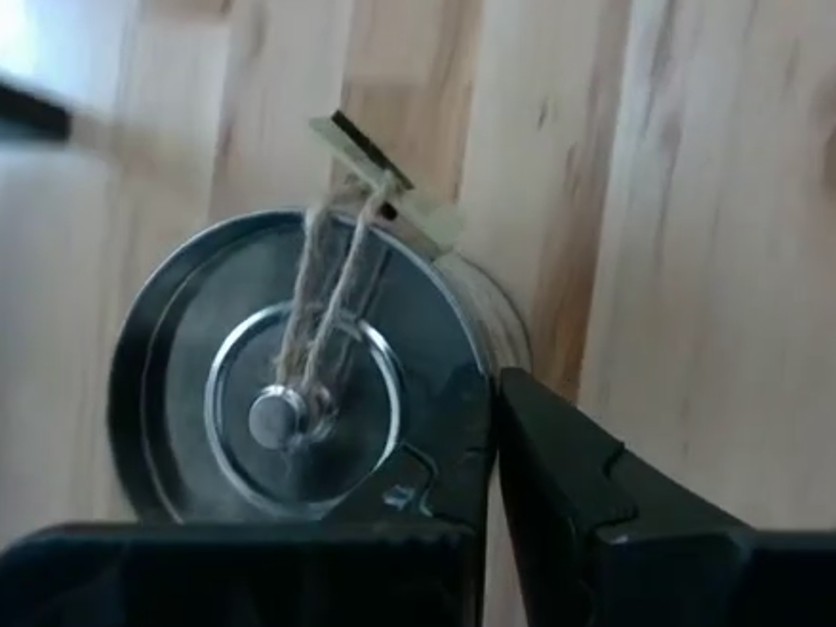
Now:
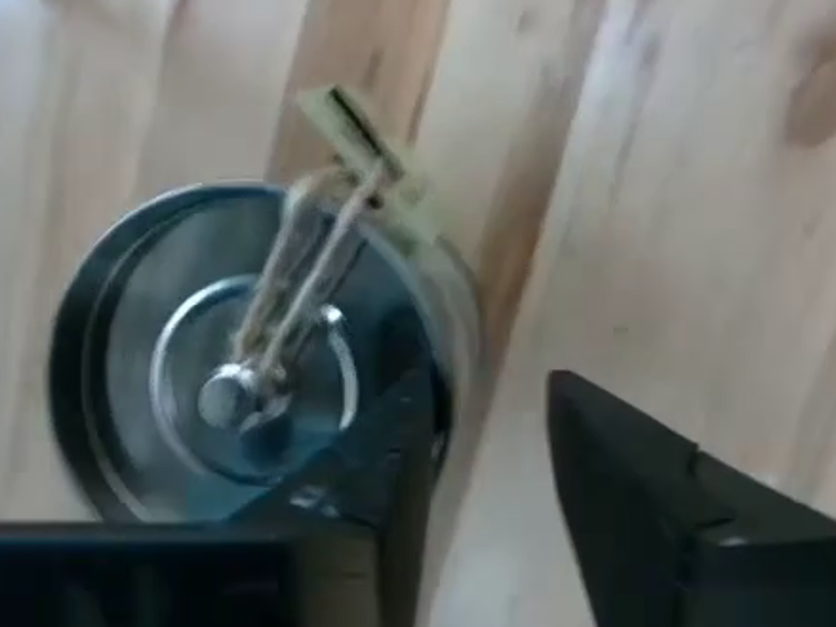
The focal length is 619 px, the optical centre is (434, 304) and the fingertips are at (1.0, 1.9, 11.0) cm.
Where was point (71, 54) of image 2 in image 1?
[132, 202]
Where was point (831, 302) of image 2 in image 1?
out of view
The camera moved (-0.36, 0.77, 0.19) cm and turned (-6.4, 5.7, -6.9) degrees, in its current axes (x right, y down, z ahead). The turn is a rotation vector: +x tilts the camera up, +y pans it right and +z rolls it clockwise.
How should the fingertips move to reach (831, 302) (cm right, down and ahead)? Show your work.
In image 1: out of view, so can't triangulate
Depth ≈ 16.8 cm
Right of the camera = (x − centre x) × depth ÷ focal length = (831 − 434) × 16.8 ÷ 619 = 10.8 cm
Down from the camera = (y − centre y) × depth ÷ focal length = (302 − 304) × 16.8 ÷ 619 = -0.1 cm
Offset = (right, down, depth) − fingertips = (10.8, -0.1, 16.8) − (1.0, 1.9, 11.0) = (9.8, -2.0, 5.8) cm
Would closing now pinch that exact spot? no
